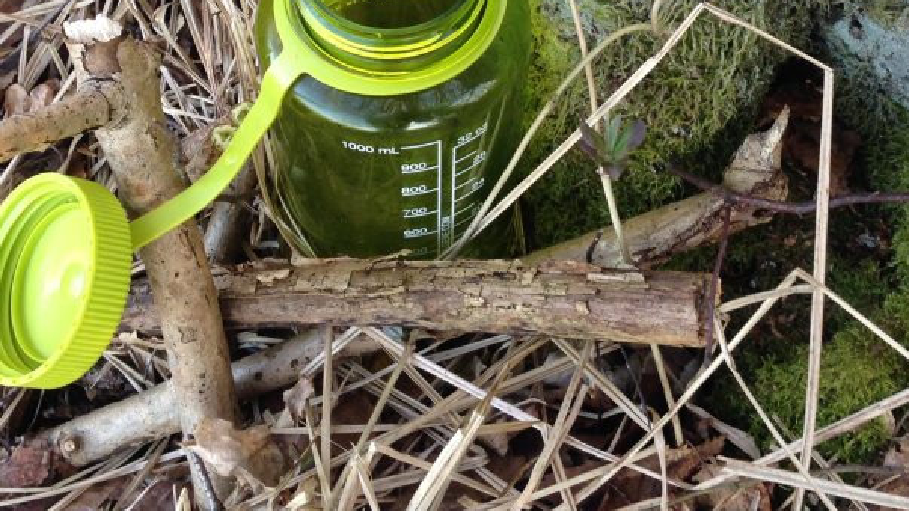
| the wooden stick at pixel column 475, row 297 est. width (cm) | 2.4 |
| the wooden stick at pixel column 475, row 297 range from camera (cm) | 57.1 |
